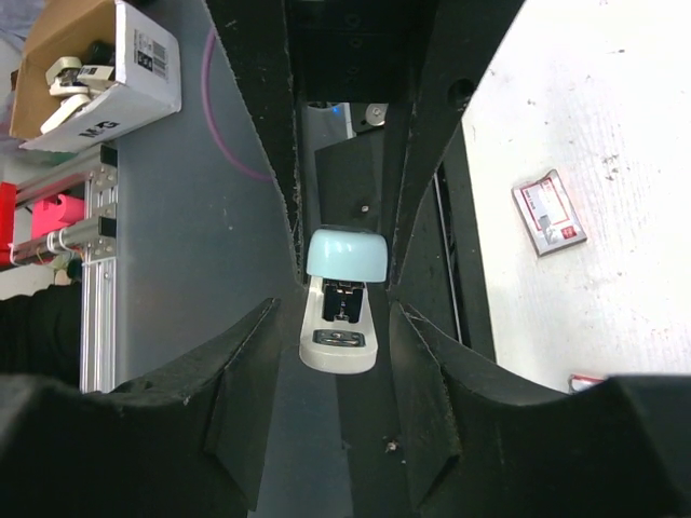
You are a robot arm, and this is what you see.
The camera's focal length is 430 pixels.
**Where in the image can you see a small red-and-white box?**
(551,210)

